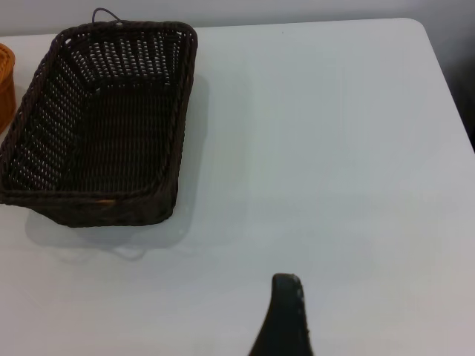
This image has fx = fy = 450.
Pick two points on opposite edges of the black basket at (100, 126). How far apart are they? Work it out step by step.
Actual size: about 19.8 cm
Edge pixels: (18, 108), (184, 131)
Apparent size = sqrt((184 - 18)^2 + (131 - 108)^2) = 168 px
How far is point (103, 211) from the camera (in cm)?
48.2
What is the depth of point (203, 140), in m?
0.603
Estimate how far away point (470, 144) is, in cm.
58.1
